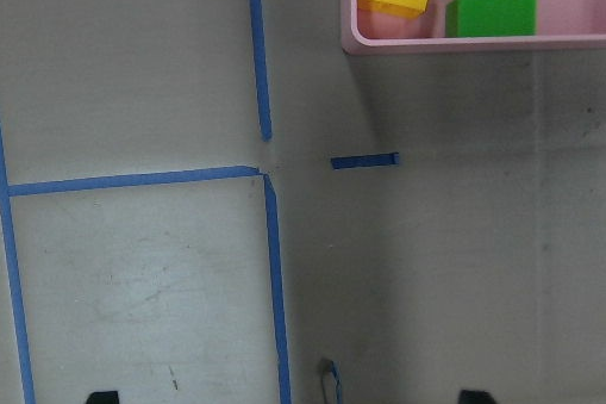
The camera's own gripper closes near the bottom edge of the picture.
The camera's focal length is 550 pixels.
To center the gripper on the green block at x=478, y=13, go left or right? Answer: Right
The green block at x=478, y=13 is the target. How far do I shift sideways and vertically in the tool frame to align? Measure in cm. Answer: 17.0 centimeters right and 17.5 centimeters up
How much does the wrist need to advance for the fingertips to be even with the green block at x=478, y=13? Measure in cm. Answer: About 30.9 centimeters
